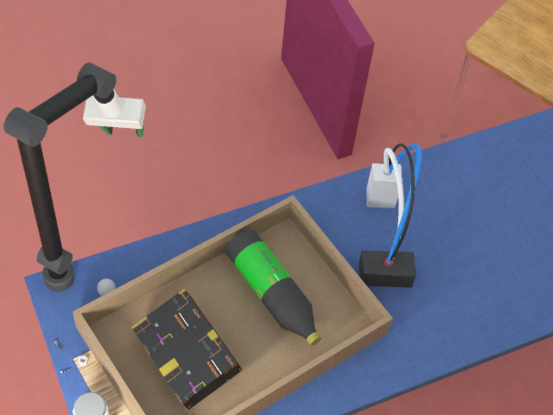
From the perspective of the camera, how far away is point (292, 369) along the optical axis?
2312 mm

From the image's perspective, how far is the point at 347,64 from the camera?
318.7 cm

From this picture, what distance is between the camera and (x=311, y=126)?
3615mm

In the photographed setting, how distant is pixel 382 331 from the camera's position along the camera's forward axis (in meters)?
2.34

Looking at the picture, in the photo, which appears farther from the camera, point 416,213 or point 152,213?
point 152,213

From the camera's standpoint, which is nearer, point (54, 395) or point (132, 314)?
point (132, 314)

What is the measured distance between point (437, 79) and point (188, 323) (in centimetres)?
185.4

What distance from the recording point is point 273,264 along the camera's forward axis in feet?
7.76

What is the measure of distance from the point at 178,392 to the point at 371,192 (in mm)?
701

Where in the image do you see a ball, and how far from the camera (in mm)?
(105, 286), 2358 mm

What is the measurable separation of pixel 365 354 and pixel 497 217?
0.53 m

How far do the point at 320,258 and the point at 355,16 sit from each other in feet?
3.19

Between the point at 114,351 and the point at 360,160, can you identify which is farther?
the point at 360,160

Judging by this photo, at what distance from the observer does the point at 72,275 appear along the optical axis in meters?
2.38

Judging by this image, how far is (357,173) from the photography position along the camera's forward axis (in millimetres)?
2634

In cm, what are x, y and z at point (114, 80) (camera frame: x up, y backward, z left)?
(26.1, -210.5, 33.4)

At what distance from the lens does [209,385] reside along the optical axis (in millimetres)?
2205

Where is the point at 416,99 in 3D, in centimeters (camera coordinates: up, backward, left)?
(39.1, -371.4, -51.0)
